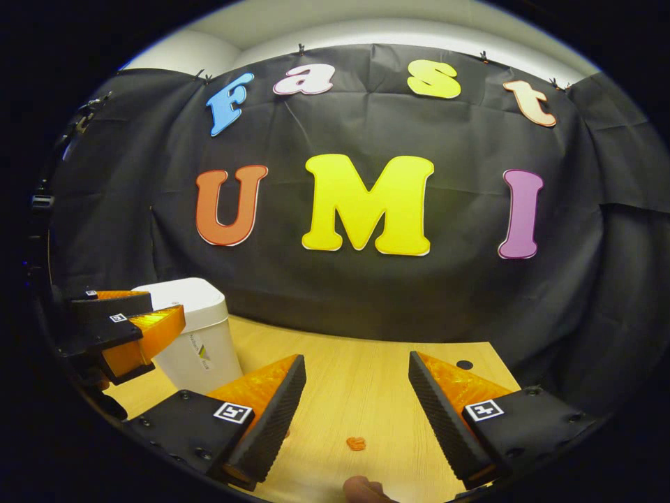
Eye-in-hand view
How far is the spot at (x=457, y=145) from me, looking through this camera (meters)? Format: JSON
=> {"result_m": 0.510}
What depth does the camera see the spot at (x=225, y=177) at (meters)? Format: JSON
=> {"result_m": 0.701}
How far from the camera would you say the spot at (x=195, y=163) is (meters)? Format: JSON
=> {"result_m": 0.716}
